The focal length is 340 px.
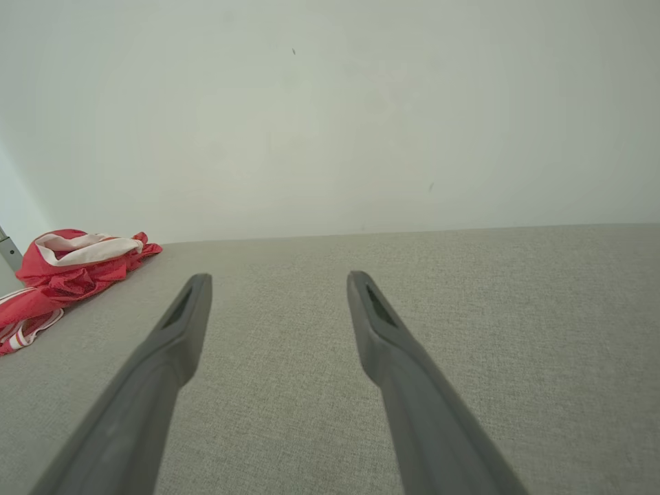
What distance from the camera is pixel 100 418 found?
0.056 m

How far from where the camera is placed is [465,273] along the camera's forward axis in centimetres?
32.3

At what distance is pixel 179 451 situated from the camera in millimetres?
205

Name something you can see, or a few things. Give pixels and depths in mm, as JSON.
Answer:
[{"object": "garment", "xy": [50, 289], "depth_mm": 389}]

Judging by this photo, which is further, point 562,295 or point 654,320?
point 562,295

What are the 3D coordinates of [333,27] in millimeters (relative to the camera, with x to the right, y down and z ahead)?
(5, -321, 491)

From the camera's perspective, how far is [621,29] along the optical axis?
0.408 meters

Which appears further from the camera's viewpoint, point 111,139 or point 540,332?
point 111,139

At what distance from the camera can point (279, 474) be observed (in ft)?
0.608

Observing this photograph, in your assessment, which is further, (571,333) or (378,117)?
(378,117)

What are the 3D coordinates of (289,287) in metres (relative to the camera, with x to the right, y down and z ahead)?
(-0.043, 0.042, 0.351)

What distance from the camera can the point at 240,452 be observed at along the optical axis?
20.0cm

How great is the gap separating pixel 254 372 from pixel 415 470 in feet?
0.689

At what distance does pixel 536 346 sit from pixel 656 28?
0.425 metres

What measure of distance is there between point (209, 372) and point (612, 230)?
0.395 m

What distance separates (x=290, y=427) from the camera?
0.208 m

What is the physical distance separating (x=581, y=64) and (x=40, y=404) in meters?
0.688

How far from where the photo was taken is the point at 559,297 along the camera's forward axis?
270mm
